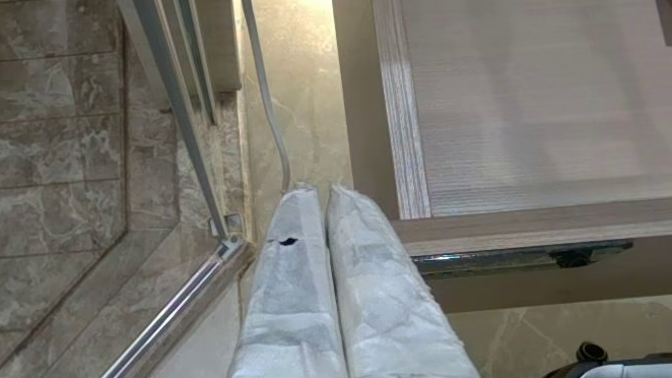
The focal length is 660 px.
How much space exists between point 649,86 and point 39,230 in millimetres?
579

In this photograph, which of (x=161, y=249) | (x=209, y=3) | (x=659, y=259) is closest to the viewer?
(x=659, y=259)

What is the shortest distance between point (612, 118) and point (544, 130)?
0.052 metres

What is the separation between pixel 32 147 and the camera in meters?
0.702

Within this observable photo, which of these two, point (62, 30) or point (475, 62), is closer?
point (475, 62)

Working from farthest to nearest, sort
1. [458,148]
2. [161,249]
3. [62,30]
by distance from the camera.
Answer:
[62,30] → [161,249] → [458,148]

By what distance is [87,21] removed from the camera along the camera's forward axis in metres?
0.755

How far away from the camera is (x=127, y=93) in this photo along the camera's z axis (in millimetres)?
737

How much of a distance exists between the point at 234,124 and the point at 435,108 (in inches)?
11.12

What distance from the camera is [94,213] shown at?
68.6cm

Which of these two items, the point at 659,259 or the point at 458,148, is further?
the point at 458,148

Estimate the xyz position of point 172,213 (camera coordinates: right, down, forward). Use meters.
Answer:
(-0.178, 0.027, 0.691)

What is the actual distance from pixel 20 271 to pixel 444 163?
448 mm

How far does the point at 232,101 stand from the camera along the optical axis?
2.390 feet

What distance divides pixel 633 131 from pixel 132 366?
48.5cm

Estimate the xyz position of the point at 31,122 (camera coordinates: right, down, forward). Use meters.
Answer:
(-0.341, -0.075, 0.711)

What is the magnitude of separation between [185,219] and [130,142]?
0.114m

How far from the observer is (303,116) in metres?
0.764

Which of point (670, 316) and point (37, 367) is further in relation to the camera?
point (670, 316)

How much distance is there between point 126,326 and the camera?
2.103 feet

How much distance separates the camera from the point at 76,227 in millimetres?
679

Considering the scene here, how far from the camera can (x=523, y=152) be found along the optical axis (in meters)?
0.508

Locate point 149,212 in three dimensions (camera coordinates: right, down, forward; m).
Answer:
(-0.202, 0.026, 0.693)
